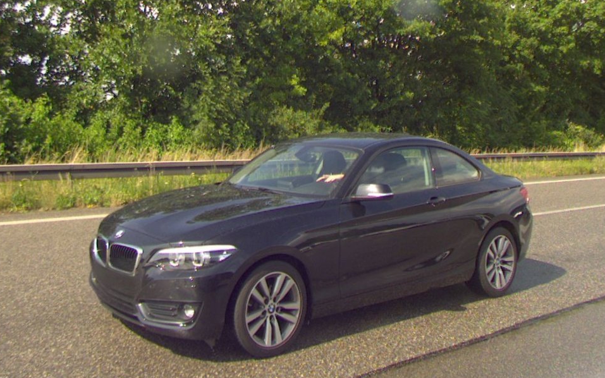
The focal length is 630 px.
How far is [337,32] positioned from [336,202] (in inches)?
641

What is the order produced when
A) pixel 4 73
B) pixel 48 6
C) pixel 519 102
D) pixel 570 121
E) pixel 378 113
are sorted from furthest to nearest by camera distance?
pixel 570 121 → pixel 519 102 → pixel 378 113 → pixel 48 6 → pixel 4 73

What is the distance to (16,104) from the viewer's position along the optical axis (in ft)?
50.6

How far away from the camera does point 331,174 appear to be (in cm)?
624

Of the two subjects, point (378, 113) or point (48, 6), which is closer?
point (48, 6)

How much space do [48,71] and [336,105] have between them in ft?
38.0

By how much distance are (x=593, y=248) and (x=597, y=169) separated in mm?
18638

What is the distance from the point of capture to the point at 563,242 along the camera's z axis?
8874 millimetres

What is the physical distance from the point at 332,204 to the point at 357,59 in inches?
774

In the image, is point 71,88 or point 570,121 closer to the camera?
point 71,88

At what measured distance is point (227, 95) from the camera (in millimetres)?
16987

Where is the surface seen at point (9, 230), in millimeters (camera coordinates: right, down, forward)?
(-4133, 577, 8511)

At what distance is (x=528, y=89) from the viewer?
29963 millimetres

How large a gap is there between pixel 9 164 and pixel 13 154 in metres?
0.26

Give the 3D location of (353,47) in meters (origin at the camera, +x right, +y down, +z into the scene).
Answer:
(1.88, -5.22, 24.05)

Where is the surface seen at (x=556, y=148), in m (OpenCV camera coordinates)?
(11.50, -1.86, 30.35)

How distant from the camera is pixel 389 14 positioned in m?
22.7

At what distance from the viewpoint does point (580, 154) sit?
1025 inches

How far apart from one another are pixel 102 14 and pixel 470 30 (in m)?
13.7

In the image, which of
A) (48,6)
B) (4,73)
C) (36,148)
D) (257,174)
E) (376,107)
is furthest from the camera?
(376,107)

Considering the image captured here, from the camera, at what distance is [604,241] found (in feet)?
29.7

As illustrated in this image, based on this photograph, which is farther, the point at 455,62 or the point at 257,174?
the point at 455,62

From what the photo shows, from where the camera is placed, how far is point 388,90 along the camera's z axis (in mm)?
23947
